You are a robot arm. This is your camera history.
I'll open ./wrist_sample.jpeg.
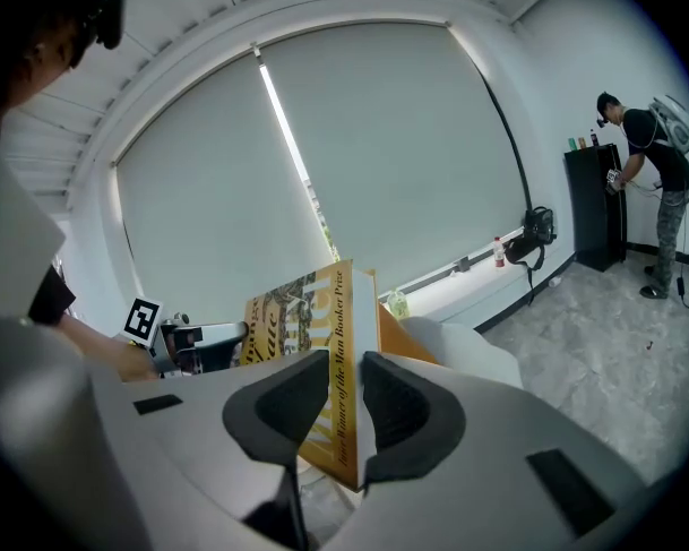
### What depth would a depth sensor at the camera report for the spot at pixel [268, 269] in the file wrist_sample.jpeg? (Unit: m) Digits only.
1.022

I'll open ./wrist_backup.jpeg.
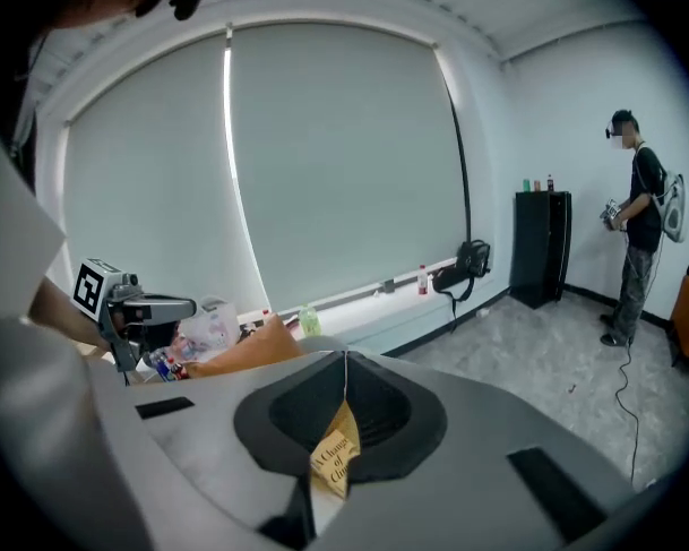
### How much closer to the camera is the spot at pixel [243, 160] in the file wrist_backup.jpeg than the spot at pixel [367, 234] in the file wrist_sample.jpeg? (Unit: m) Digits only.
0.365

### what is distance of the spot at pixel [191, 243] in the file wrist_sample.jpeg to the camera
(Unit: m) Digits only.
0.934

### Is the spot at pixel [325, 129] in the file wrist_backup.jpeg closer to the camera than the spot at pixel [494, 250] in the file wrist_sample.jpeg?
Yes

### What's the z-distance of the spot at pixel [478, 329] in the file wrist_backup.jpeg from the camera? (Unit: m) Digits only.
1.094

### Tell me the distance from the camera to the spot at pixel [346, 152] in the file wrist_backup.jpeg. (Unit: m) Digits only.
0.791

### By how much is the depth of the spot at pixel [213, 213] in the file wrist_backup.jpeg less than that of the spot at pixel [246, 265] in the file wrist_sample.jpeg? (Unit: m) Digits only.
0.343

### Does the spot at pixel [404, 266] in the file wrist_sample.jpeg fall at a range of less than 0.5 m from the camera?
No

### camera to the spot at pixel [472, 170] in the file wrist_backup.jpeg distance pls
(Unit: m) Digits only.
1.068

